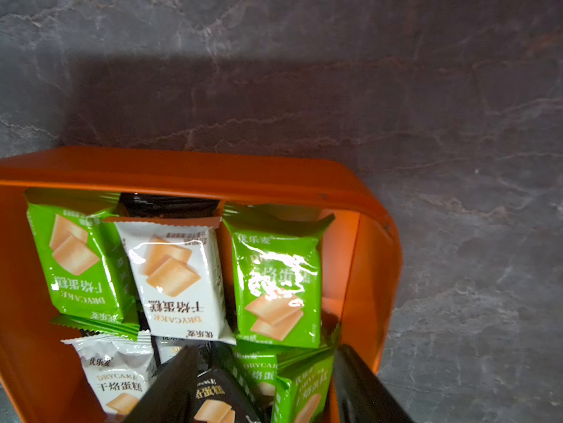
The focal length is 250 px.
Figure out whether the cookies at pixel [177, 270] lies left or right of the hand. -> Left
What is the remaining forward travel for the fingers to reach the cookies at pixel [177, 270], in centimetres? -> 3.9 centimetres
